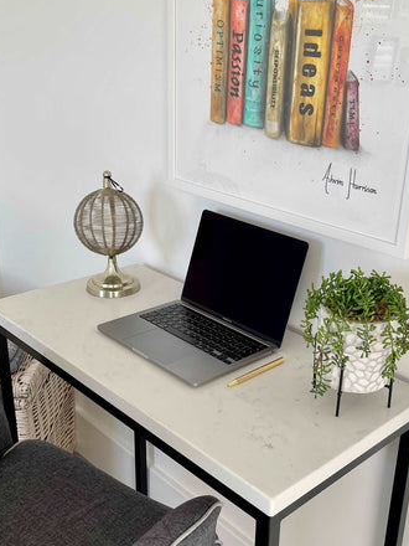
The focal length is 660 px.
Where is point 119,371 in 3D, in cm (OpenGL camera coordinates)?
(-15, -18, -120)

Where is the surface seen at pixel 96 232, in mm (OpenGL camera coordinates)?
(-254, 94, -1563)

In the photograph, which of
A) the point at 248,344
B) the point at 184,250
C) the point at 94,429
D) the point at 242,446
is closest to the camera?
the point at 242,446

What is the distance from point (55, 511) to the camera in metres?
1.22

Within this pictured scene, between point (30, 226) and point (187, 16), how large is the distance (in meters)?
1.07

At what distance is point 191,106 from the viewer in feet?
4.75

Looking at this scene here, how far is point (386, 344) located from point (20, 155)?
1526 millimetres

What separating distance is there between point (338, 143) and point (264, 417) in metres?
0.50

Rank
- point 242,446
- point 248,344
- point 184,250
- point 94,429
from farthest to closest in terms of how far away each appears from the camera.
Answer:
point 94,429
point 184,250
point 248,344
point 242,446

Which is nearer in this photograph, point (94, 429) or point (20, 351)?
point (20, 351)

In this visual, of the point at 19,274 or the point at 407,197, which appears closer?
the point at 407,197

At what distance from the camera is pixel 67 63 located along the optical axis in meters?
1.83

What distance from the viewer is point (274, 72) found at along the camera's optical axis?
124 cm

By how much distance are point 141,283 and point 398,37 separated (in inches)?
33.5

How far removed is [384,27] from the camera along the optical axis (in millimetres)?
1044

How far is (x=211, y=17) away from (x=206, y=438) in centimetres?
84

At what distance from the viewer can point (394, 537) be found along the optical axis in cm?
123

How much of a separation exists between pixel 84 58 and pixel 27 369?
83cm

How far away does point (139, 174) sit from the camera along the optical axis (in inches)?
67.0

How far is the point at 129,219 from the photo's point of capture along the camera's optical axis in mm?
1564

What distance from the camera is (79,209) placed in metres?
1.58

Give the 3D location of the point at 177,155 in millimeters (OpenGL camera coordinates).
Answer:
(-60, 268, -1514)
